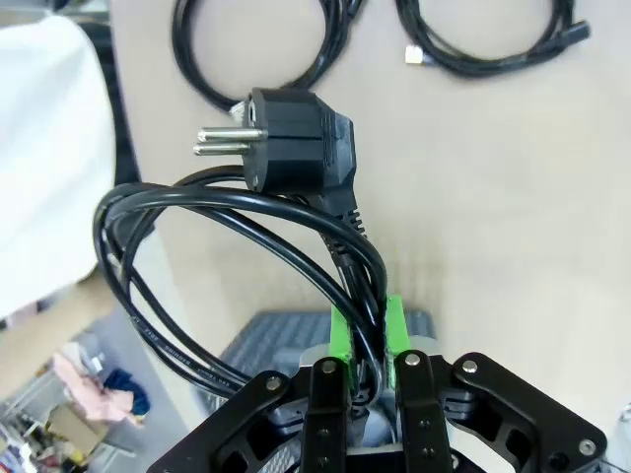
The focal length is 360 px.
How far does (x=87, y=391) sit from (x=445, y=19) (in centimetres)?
254.8

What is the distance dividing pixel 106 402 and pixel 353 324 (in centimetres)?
261.0

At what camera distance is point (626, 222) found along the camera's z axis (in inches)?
10.27

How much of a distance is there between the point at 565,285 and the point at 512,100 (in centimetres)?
19.2

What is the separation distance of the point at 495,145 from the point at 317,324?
0.775 feet

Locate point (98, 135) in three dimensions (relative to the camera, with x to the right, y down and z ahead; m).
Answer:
(-0.218, -0.106, 0.300)

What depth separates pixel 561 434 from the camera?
0.066 m

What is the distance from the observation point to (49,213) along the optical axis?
284mm

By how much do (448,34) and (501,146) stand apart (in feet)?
0.342

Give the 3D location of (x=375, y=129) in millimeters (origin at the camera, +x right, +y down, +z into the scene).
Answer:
(50, -95, 291)

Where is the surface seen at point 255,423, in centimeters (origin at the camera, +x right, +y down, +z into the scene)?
(-1.7, 5.1, 9.0)

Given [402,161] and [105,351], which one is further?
[105,351]

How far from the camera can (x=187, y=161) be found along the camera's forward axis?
1.115 feet

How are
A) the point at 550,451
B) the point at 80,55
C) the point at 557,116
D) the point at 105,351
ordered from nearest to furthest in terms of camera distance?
the point at 550,451 < the point at 557,116 < the point at 80,55 < the point at 105,351

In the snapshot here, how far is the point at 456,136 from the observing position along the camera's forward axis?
0.277 metres

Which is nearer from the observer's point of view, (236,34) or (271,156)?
(271,156)

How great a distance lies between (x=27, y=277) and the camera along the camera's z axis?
0.289 meters

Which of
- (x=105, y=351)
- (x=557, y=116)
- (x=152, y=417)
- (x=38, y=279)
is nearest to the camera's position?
(x=557, y=116)

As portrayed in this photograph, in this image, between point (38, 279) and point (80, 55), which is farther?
point (38, 279)

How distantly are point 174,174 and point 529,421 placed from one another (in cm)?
36.3

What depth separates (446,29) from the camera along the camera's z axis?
0.243 meters

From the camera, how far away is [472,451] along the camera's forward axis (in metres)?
0.415

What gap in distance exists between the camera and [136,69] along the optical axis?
0.311m
